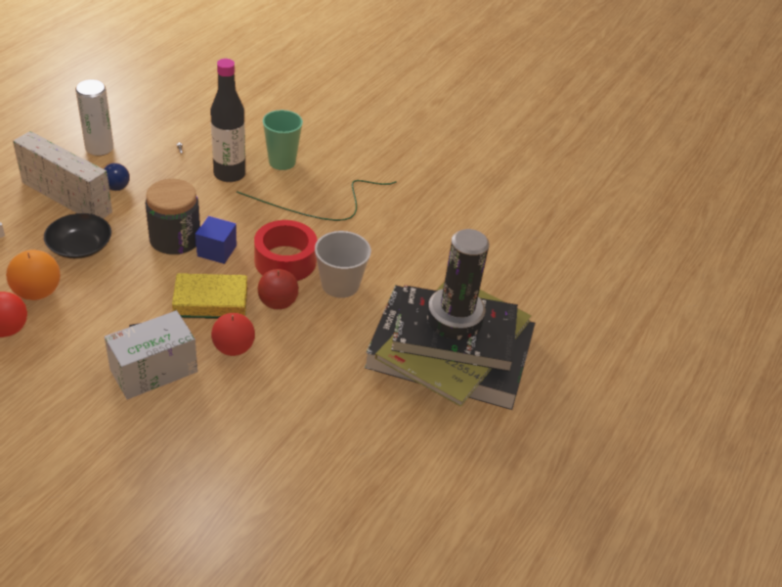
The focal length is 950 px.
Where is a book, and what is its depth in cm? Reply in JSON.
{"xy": [470, 350], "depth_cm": 140.9}
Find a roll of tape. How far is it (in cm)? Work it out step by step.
Location: (285, 238)
Edge pixels: (255, 249), (315, 251)
Size in pixels = sqrt((315 - 255)**2 + (251 - 249)**2) = 60 px
Actual size ~ 9.9 cm
Distance from the camera = focal length * actual size / size in pixels = 950 * 9.9 / 60 = 156.8 cm
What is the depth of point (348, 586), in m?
1.197
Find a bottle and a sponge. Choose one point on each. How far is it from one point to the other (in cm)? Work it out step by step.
Bottle: at (228, 126), depth ~ 166.6 cm
Sponge: at (209, 295), depth ~ 149.7 cm
Gap across the image ~ 29.5 cm
Depth gap = 166.6 - 149.7 = 16.9 cm
Distance = sqrt(gap across the image**2 + depth gap**2) = sqrt(29.5**2 + 16.9**2) = 34.0 cm
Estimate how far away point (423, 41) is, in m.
2.180
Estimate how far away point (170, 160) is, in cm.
178.1
